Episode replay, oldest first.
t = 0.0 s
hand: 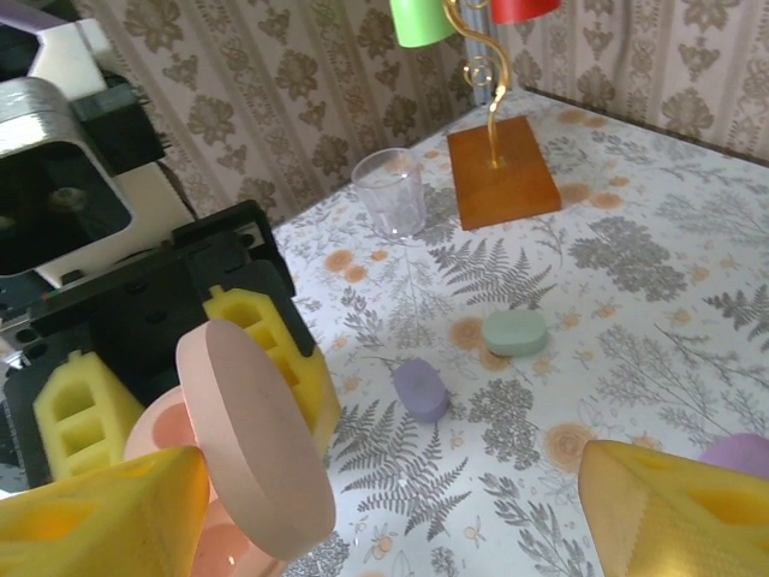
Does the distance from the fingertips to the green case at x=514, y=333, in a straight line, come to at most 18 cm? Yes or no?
no
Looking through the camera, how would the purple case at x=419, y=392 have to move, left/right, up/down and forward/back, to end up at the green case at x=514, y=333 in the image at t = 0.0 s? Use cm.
right by 8.8 cm, up by 5.1 cm and forward by 1.4 cm
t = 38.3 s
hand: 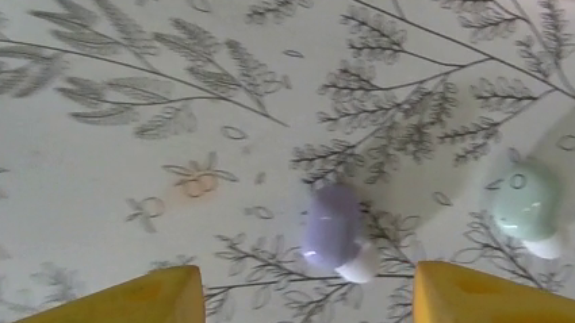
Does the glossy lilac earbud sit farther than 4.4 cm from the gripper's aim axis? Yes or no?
no
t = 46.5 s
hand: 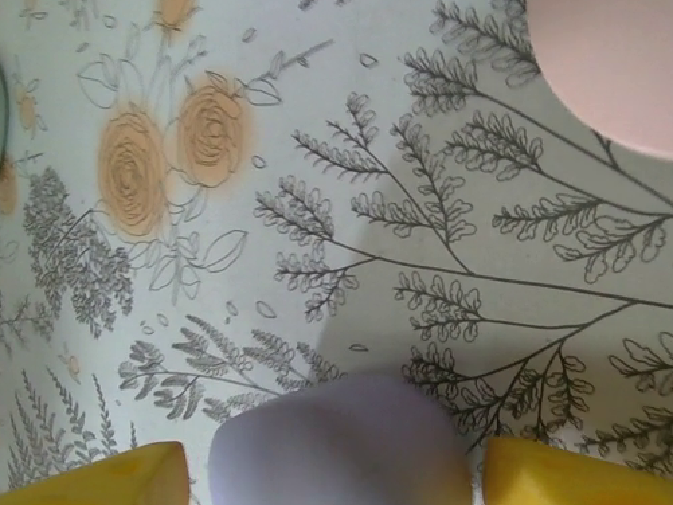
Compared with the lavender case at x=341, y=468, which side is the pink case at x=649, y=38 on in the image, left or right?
right
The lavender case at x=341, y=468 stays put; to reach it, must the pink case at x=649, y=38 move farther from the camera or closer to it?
farther
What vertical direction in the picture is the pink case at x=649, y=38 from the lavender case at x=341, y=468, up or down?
up
